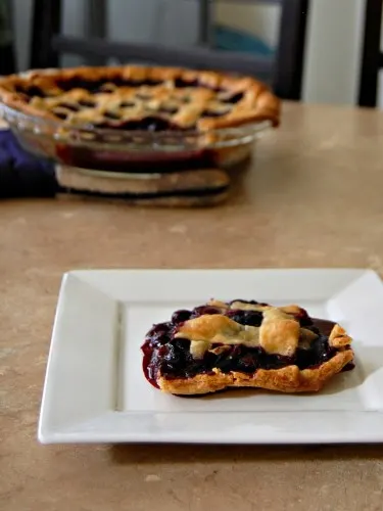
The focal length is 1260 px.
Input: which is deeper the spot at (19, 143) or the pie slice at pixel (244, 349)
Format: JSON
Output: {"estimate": "spot at (19, 143)"}
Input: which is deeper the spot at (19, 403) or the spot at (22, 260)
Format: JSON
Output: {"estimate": "spot at (22, 260)"}
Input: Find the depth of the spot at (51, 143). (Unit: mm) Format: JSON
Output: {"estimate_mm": 951}
